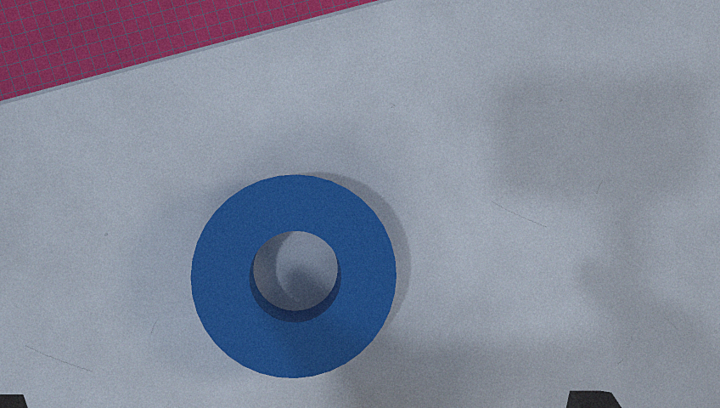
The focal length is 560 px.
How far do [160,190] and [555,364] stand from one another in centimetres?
16.9

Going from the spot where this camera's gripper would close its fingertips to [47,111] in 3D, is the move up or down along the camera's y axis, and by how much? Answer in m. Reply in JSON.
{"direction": "up", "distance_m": 0.070}

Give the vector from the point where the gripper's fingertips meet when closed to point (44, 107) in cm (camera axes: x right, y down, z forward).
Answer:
(-10.3, -7.1, 10.2)

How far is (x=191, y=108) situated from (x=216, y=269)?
0.201 feet

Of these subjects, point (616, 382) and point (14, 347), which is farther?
point (616, 382)

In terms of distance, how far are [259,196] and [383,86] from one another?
0.214ft

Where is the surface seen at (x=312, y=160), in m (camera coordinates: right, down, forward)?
(-0.018, -0.017, 0.213)

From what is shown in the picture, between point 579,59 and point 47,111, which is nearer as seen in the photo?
point 47,111

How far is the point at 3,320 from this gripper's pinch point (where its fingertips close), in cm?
15.6

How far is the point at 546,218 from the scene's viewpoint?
0.736 feet

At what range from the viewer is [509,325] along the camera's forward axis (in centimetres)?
22.4

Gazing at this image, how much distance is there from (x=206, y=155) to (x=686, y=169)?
0.633 ft

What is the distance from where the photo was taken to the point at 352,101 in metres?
0.214

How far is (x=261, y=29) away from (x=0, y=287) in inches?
31.63

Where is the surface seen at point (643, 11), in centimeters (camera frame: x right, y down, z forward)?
(11.4, -7.8, 22.6)

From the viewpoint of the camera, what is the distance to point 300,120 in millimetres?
212

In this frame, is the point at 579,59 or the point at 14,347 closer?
the point at 14,347

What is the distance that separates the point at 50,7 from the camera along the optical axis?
0.899 meters

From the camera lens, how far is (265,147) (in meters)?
0.211

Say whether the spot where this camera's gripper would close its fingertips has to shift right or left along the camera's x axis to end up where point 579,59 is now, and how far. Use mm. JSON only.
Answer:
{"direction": "right", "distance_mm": 99}

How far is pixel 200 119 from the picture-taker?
0.683ft

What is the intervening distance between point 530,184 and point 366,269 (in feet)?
0.253

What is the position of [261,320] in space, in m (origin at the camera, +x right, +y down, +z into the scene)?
(-0.034, 0.040, 0.194)

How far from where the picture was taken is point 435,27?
0.712ft

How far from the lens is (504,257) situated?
22.3 cm
